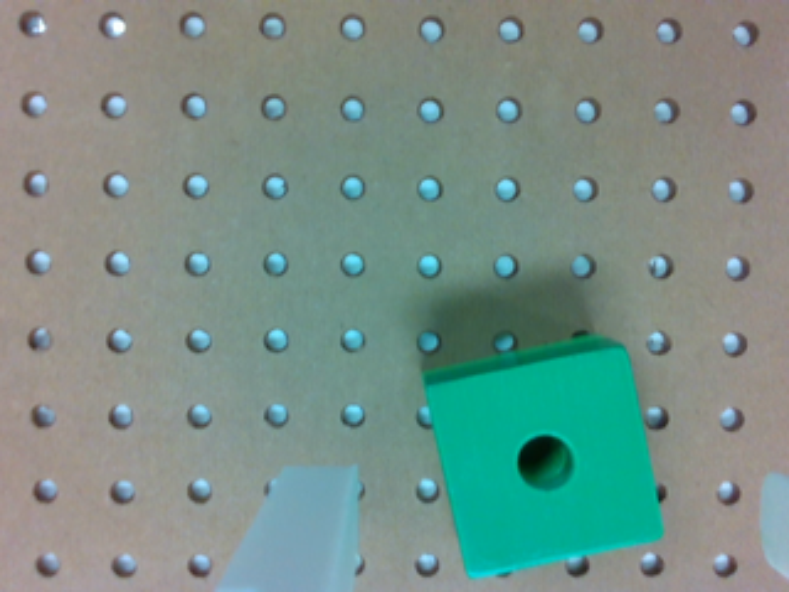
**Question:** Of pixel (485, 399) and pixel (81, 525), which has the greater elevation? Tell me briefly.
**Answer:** It's pixel (485, 399).

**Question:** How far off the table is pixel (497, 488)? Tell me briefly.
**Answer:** Its height is 31 mm.

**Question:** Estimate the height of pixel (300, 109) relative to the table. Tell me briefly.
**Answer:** It's 0 mm up.

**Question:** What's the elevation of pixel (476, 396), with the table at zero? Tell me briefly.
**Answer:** It's 31 mm up.

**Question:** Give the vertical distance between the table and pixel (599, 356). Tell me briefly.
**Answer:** It's 32 mm up.

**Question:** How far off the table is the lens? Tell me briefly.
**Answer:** It's 248 mm up.

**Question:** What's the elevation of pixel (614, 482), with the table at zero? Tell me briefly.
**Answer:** It's 32 mm up.

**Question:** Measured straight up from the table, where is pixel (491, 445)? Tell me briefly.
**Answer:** It's 31 mm up.

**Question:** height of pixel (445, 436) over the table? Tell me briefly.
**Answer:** It's 31 mm up.

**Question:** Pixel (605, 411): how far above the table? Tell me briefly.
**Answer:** Its height is 32 mm.

